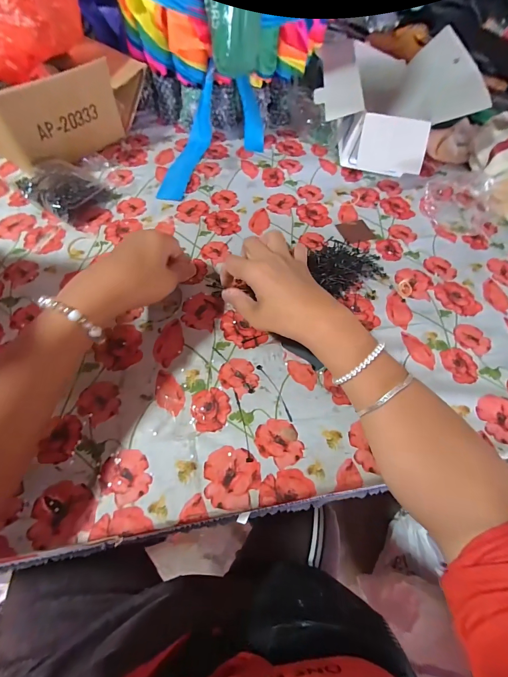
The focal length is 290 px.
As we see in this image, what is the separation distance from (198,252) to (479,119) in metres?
0.596

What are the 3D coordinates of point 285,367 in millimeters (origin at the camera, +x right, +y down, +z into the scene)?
(32, 30, 298)

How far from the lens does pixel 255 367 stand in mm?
297

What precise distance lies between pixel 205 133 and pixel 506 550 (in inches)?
24.37

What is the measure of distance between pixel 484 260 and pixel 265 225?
0.298m

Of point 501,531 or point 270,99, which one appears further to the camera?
point 270,99

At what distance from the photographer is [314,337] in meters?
0.250

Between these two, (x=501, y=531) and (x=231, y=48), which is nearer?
(x=501, y=531)

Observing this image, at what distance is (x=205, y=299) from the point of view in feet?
1.106

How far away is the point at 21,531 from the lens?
0.219 m

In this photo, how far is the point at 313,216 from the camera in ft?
1.380

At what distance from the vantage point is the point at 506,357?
315 millimetres

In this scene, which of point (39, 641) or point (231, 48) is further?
point (231, 48)

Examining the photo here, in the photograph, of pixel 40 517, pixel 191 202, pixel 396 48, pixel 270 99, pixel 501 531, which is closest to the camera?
pixel 501 531

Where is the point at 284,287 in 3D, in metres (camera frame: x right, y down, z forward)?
(0.027, -0.045, 0.255)

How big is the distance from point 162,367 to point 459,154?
23.77 inches

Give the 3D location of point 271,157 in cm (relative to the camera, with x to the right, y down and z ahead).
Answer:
(3.0, -30.1, 48.3)

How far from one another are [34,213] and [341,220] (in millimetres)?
425

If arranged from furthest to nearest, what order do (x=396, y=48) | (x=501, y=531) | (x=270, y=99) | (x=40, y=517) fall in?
(x=396, y=48) → (x=270, y=99) → (x=40, y=517) → (x=501, y=531)

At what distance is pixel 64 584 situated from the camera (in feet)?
1.200

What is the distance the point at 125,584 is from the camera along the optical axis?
38.0 cm

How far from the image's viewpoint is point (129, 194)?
0.422 metres

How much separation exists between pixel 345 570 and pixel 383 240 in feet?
2.757
